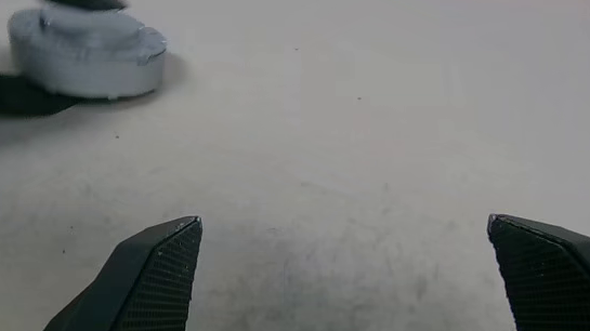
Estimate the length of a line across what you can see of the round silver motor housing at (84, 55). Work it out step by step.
Physical size ~ 4.9 cm
Edge pixels: (81, 96), (89, 12)
Size in the image = sqrt((89 - 81)**2 + (96 - 12)**2) = 84 px
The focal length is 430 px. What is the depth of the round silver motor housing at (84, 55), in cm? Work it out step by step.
Depth = focal length * physical size / size in the image = 430 * 4.9 / 84 = 25.1 cm
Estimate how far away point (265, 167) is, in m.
0.24
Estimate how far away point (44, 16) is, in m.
0.24
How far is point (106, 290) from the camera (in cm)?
6.7
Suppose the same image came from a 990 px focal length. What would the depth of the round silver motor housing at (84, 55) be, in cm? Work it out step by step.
Depth = focal length * physical size / size in the image = 990 * 4.9 / 84 = 57.8 cm
